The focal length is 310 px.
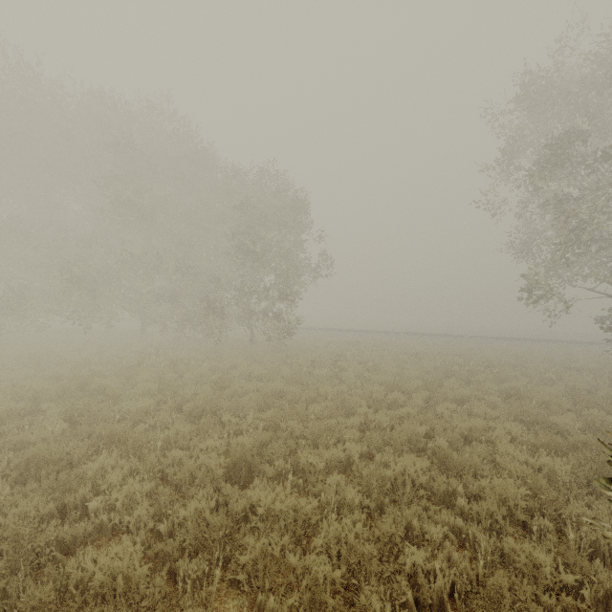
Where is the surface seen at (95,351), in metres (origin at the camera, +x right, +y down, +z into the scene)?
(-11.65, 2.51, 16.91)

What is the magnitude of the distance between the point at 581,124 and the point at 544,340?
79.4ft

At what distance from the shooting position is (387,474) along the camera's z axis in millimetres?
5242

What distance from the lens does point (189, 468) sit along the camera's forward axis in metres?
5.12

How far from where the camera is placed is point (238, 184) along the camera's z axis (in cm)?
1845

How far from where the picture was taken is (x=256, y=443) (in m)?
6.52

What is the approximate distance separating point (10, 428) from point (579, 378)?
70.4 ft

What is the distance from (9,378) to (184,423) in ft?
26.8

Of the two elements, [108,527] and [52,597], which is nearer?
[52,597]

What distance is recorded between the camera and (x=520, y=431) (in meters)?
7.76

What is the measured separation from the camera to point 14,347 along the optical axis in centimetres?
1666

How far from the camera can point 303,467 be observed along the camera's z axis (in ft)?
18.6

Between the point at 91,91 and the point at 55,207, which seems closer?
the point at 91,91

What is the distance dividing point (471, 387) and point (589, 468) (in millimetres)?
6660

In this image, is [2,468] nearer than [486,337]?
Yes

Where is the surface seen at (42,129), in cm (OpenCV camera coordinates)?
(-1738, -1164, 2019)

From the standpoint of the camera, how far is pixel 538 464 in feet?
19.4

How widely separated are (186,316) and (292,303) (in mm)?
8290

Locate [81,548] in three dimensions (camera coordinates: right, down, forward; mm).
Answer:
(-2739, 2961, 3738)

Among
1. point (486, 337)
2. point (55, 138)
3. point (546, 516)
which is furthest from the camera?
point (486, 337)

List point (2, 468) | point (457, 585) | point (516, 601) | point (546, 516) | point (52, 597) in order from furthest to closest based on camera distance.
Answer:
point (2, 468), point (546, 516), point (457, 585), point (516, 601), point (52, 597)

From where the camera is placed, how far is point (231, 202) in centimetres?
2023
